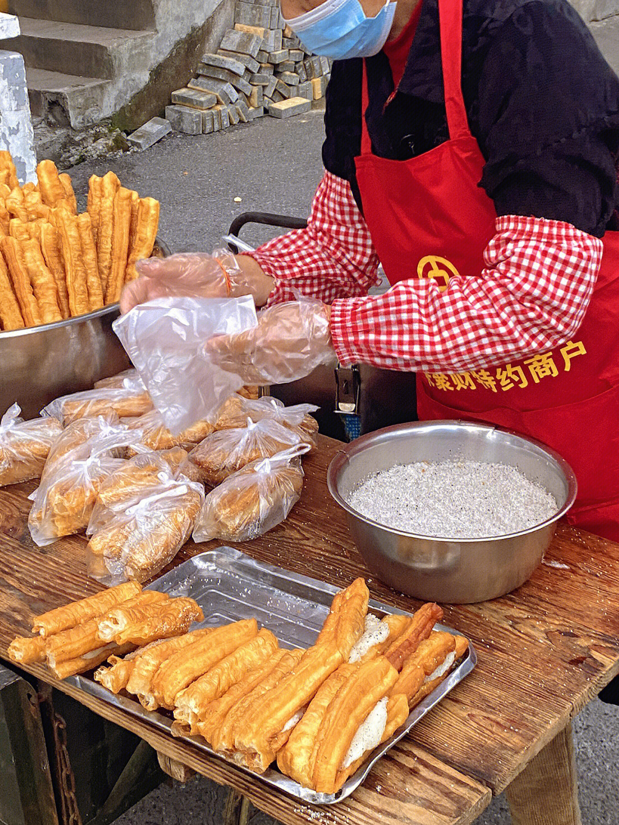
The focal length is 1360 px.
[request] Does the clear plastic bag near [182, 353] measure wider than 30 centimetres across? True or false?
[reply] False.
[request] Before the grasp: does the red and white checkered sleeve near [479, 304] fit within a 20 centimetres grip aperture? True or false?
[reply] True.
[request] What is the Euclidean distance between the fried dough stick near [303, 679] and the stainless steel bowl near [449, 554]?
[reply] 23 centimetres.
